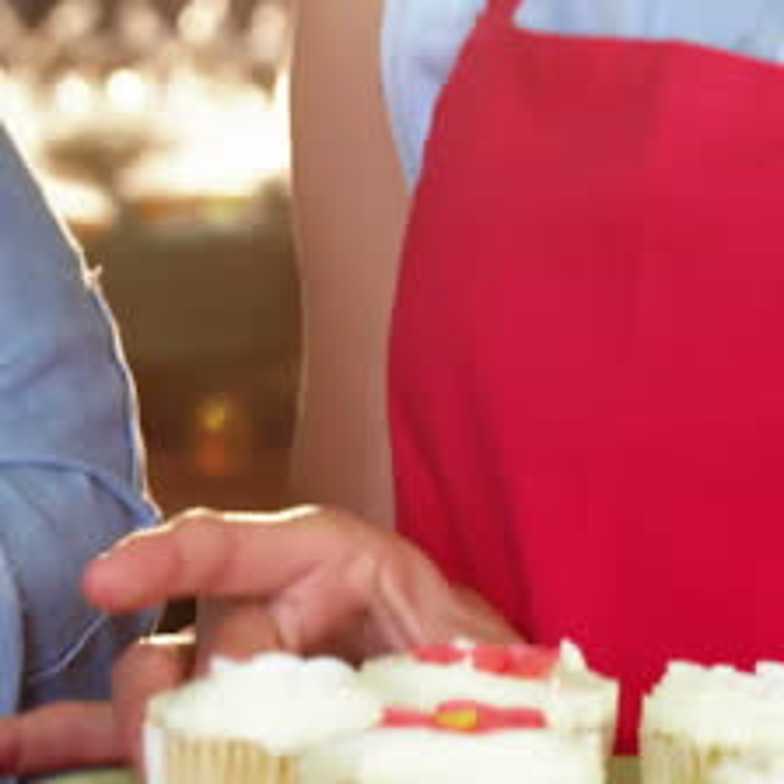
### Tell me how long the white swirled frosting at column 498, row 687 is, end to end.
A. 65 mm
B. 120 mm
A

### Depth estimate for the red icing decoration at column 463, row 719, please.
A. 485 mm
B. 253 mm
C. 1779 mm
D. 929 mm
D

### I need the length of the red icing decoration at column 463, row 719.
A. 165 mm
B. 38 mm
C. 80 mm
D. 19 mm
B

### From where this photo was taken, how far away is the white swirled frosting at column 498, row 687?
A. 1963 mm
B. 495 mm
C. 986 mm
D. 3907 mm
C

